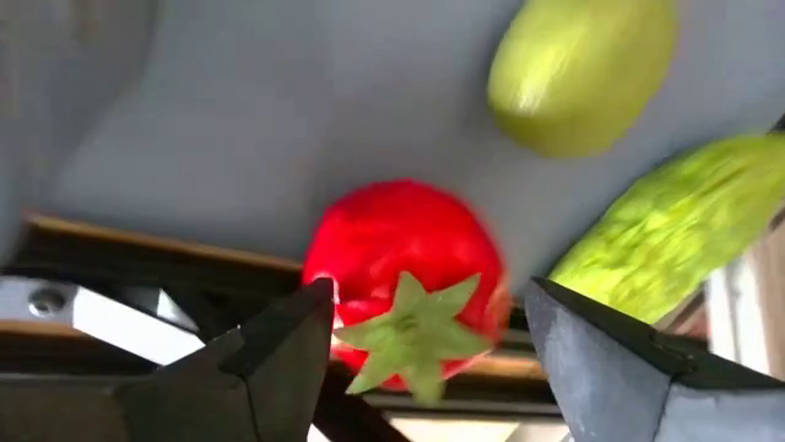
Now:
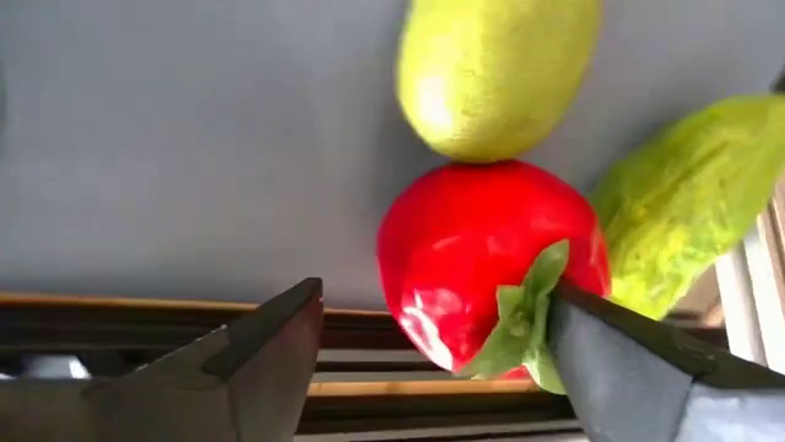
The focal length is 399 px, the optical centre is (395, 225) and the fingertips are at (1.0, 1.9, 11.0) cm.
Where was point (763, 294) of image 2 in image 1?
[746, 312]
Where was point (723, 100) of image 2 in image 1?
[740, 134]
